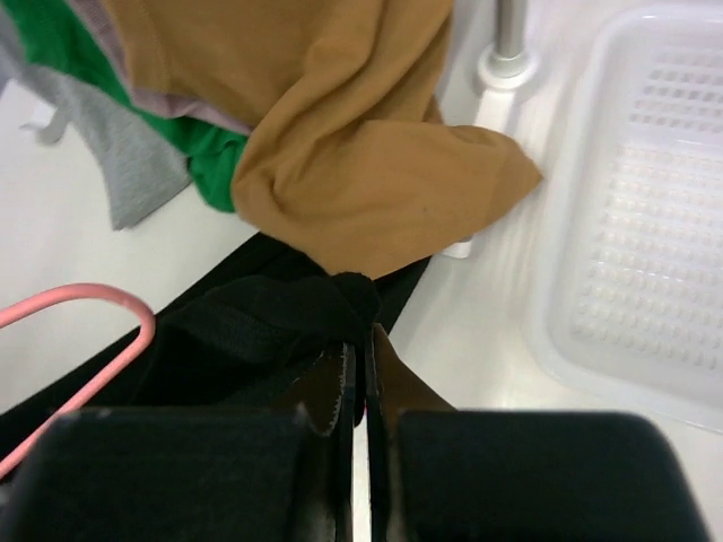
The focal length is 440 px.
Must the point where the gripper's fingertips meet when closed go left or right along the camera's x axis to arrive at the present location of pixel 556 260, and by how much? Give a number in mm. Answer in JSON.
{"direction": "right", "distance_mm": 119}

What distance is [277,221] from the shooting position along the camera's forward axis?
1.253 ft

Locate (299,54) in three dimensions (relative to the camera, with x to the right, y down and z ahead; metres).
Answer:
(-0.054, -0.181, 0.359)

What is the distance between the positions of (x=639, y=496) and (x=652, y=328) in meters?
0.371

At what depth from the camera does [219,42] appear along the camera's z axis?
0.310 meters

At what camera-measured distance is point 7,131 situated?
0.551 m

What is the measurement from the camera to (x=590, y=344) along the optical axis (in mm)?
348

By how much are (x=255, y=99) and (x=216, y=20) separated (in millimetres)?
62

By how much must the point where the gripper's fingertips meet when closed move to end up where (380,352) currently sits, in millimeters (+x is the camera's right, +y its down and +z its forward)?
(5, 0, -36)

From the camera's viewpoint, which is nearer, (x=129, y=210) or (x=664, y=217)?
(x=664, y=217)

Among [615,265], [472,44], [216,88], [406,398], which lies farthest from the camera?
[472,44]

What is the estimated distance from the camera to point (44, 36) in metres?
0.299

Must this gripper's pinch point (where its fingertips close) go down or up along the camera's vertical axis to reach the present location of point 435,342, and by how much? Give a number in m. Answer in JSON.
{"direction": "down", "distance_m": 0.037}

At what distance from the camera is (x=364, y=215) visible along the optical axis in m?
0.391

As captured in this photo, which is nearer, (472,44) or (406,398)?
(406,398)

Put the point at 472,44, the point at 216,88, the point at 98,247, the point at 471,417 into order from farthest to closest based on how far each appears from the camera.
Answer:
the point at 98,247, the point at 472,44, the point at 216,88, the point at 471,417

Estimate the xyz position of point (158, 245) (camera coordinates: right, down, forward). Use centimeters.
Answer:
(-21.6, -3.2, 46.0)

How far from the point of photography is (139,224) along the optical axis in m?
0.472

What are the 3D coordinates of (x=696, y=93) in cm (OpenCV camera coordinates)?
(24.8, -13.7, 32.9)

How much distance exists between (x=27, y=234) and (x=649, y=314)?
2.086 feet

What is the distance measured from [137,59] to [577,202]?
33.8cm

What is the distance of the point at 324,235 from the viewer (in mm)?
384

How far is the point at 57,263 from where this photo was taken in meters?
0.484

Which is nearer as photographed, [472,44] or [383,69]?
[383,69]

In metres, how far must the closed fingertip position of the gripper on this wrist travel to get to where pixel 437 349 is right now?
0.237

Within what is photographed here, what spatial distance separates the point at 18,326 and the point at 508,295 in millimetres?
509
